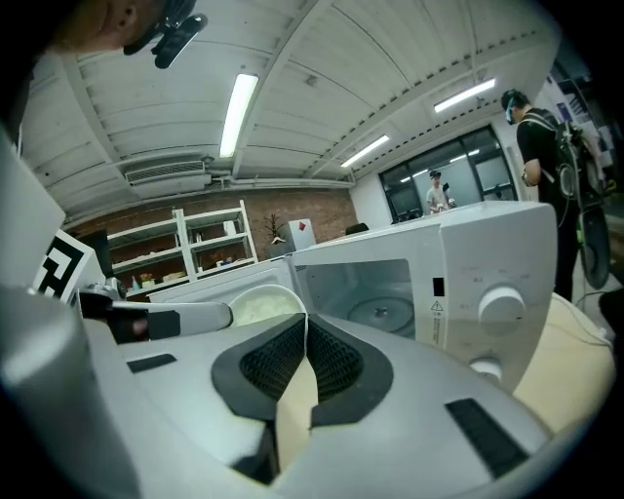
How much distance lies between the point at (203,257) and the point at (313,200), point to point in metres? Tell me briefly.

Around 3.05 meters.

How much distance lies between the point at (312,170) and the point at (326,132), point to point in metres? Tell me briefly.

Around 1.25 meters.

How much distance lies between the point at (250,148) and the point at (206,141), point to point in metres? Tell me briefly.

Around 0.77 meters.

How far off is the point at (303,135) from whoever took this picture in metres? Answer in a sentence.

I'd estimate 2.31 meters.

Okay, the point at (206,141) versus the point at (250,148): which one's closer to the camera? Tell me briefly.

The point at (206,141), by the look of it.

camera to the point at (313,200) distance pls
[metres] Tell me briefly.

Close to 4.07 meters.

